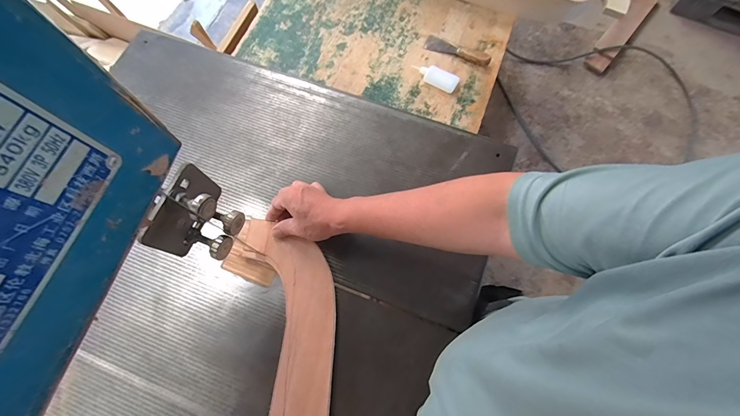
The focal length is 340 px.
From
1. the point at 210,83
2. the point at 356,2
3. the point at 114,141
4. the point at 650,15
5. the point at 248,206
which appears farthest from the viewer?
the point at 650,15

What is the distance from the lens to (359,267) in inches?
20.87

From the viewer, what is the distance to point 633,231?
0.229m

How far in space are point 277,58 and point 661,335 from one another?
2.750ft

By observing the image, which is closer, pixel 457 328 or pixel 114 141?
pixel 114 141

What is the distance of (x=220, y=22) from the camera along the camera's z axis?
1864 millimetres

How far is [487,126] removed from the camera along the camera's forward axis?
1.625 metres

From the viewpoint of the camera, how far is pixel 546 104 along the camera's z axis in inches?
67.18

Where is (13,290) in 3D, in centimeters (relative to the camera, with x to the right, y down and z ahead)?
(-13.8, 3.2, 13.2)

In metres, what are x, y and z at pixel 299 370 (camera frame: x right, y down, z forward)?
(-0.094, 0.218, 0.456)

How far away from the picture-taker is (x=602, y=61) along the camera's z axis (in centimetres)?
177.6

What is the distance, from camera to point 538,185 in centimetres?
31.6

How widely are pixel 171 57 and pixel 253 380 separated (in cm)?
60.8

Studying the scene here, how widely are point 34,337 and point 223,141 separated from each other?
50.1cm

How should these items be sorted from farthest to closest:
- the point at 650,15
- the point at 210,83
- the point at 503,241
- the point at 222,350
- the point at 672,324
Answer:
the point at 650,15, the point at 210,83, the point at 222,350, the point at 503,241, the point at 672,324

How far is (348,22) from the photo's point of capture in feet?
2.757

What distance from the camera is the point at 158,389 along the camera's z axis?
1.543ft

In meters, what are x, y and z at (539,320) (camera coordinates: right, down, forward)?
(0.157, 0.104, 0.317)

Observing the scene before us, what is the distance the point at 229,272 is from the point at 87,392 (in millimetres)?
241

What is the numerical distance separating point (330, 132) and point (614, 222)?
0.463 metres

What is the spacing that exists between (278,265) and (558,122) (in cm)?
163.2

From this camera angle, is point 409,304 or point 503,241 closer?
point 503,241

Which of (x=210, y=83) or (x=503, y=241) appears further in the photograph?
(x=210, y=83)
